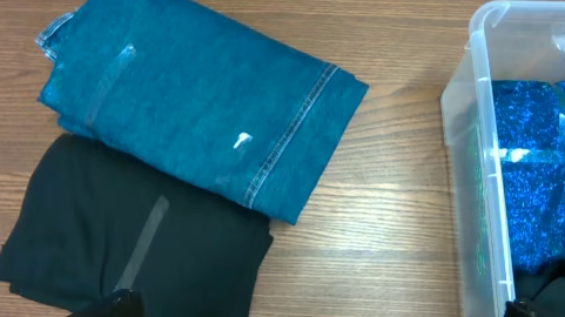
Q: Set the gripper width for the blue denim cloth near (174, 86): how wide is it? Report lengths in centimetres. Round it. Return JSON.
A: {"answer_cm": 18}
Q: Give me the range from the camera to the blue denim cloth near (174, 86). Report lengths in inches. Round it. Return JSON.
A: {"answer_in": 15}
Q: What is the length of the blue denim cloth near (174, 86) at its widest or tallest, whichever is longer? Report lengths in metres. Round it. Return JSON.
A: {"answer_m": 0.31}
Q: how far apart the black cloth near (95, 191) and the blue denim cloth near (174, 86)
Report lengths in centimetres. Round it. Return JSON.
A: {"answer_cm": 13}
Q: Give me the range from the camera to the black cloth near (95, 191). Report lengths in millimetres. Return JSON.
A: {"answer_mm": 370}
